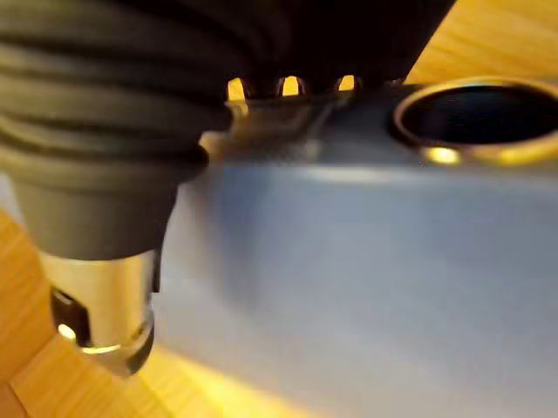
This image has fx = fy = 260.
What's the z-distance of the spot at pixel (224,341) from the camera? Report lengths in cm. Approximately 14.2 centimeters.
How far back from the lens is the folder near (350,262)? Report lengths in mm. Its depth is about 83 millimeters.
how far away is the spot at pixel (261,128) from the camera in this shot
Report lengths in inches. Its depth is about 3.5 inches.
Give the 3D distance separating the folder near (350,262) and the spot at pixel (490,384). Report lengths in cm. Looks like 6.3 centimeters.
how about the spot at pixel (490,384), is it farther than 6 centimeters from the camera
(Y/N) Y.
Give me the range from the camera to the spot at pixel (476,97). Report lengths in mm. 60 millimeters or so.
